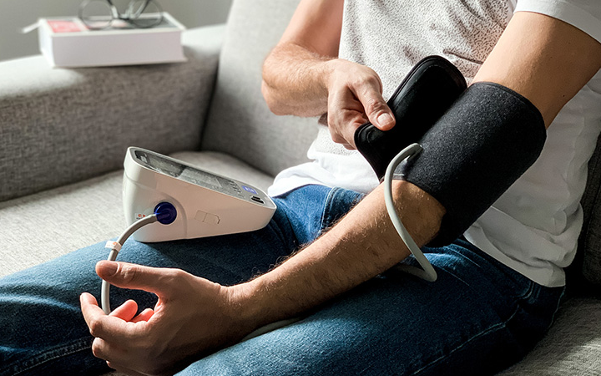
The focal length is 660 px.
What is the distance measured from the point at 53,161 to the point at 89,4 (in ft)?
4.59

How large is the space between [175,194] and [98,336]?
21cm

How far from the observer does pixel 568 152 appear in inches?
32.0

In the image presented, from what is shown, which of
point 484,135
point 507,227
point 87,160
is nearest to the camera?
point 484,135

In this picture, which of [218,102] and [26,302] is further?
[218,102]

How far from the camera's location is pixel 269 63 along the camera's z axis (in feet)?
3.64

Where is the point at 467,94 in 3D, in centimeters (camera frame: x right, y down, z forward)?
(18, -10, 72)

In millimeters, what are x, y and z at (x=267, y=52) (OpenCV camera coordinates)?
(-71, -291, 1403)

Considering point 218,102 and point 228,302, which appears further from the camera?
point 218,102

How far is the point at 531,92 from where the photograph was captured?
0.70 metres

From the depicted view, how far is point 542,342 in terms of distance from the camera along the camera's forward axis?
84 cm

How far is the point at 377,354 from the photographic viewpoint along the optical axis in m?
0.69

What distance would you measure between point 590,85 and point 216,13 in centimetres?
173

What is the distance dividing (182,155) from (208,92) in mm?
171

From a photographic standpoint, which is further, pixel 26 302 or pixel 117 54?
pixel 117 54

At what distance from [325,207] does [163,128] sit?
2.26 ft

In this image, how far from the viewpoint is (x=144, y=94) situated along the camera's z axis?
141 centimetres

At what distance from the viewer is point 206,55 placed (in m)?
1.53

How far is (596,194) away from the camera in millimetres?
931

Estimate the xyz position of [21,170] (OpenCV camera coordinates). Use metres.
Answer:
(-0.54, -0.03, 1.28)

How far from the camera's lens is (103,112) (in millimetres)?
1362

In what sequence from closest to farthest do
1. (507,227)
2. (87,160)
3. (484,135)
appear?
(484,135)
(507,227)
(87,160)

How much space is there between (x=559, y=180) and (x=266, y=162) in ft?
2.37
